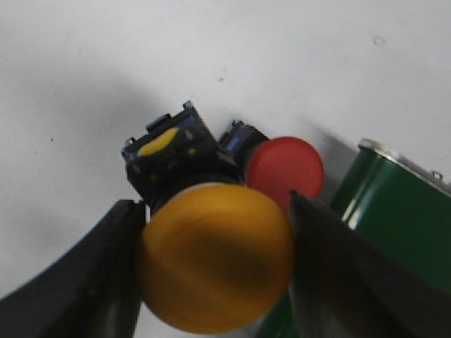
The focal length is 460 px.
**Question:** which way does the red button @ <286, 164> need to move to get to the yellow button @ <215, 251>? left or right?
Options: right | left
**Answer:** left

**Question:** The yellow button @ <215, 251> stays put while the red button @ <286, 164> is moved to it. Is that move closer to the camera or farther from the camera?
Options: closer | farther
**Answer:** closer

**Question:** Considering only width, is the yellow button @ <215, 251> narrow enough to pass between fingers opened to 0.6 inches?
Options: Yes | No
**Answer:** No

